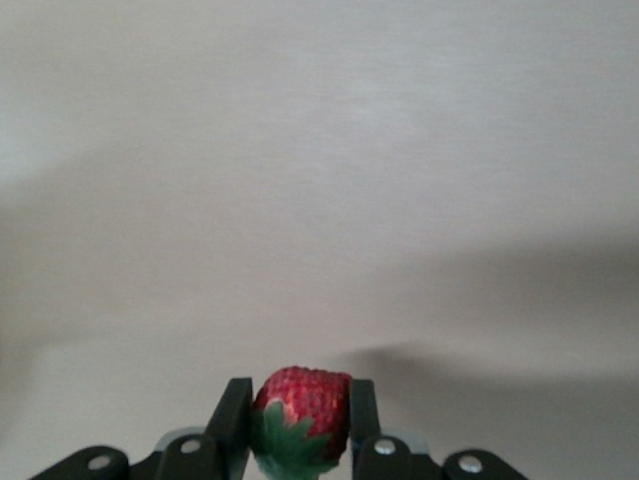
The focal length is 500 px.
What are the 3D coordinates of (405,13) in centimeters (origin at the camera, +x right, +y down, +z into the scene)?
(3.3, -8.7, 18.6)

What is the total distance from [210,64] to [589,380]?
200 millimetres

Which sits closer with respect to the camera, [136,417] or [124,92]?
[124,92]

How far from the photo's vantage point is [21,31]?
0.840 ft

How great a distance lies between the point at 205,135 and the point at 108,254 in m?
0.082

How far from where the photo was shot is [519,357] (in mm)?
186

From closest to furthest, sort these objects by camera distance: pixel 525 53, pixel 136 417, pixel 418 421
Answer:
pixel 525 53 → pixel 418 421 → pixel 136 417

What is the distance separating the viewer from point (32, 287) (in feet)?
0.897

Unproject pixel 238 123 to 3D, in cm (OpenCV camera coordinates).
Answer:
(-3.5, -5.1, 21.7)

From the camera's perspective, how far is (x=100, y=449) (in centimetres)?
11.3

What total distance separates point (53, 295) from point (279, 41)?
180 millimetres

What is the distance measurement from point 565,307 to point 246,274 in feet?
0.431

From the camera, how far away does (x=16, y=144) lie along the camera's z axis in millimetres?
266

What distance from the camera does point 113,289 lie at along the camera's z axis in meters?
0.253

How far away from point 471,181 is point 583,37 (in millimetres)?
61

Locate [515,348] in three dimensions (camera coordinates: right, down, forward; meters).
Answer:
(0.074, 0.041, 0.186)

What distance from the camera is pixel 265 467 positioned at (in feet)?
0.462

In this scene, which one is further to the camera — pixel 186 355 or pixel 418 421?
pixel 186 355

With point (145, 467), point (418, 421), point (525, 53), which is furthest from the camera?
point (418, 421)

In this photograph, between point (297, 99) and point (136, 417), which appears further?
point (136, 417)

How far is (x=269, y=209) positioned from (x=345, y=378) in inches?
3.52

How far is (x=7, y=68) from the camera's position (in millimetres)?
262

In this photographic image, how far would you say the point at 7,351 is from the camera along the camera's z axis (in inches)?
11.28
